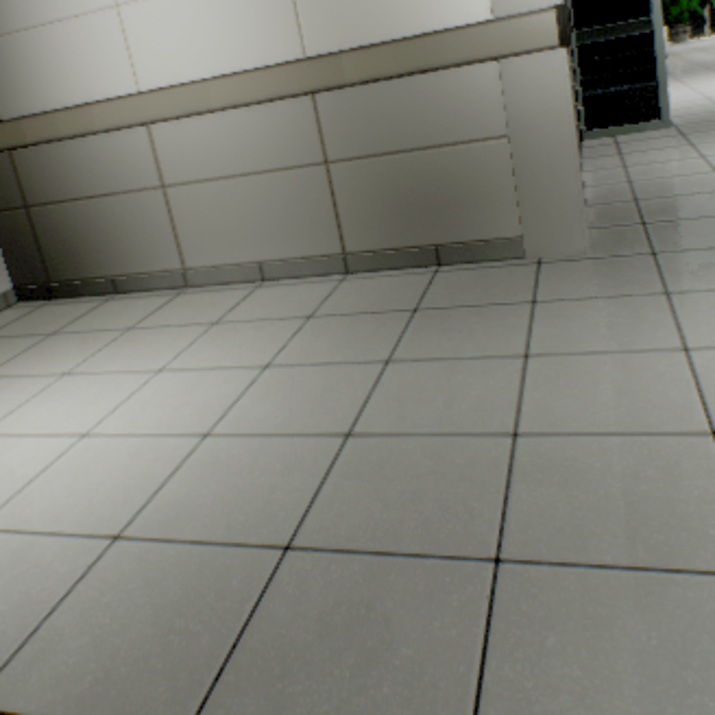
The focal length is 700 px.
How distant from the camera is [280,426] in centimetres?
234

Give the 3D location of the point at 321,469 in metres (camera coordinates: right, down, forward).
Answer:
(-0.11, 0.30, 2.07)

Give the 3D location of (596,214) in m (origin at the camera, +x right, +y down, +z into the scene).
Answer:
(1.34, -0.83, 3.89)

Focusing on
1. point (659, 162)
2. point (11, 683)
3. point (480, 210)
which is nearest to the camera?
point (11, 683)

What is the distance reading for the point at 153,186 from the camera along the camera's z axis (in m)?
3.84

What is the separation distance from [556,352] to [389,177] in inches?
55.9

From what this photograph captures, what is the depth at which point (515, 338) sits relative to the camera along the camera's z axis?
2.61m

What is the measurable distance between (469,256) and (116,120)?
2066mm

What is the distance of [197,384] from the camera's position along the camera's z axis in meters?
2.77

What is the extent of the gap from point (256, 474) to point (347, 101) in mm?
2022

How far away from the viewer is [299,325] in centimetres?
315

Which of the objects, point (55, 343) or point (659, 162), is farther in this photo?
point (659, 162)

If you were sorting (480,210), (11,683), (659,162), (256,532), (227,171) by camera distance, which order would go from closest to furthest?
(11,683) < (256,532) < (480,210) < (227,171) < (659,162)

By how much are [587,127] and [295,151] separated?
3664 mm

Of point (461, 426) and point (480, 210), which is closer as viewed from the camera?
point (461, 426)

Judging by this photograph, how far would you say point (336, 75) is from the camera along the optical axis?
3219 millimetres

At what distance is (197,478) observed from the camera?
215 cm

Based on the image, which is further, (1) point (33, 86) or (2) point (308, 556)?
(1) point (33, 86)

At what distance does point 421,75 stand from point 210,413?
6.09ft

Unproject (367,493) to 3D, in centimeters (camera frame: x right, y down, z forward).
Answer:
(2, 34, 193)

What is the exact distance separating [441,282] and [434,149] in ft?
2.15

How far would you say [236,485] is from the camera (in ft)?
6.82

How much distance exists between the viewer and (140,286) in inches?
163
